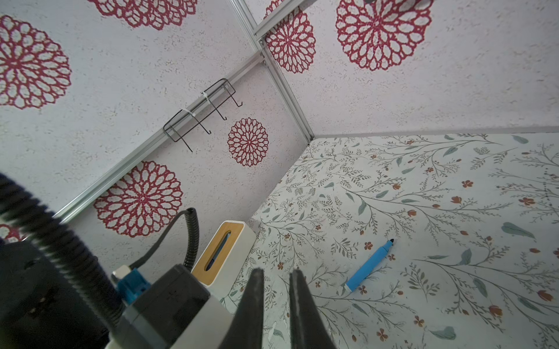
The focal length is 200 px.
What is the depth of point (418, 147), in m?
0.487
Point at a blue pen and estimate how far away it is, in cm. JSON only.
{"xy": [379, 255], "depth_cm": 35.6}
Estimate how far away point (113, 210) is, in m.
0.523
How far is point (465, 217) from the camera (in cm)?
33.1
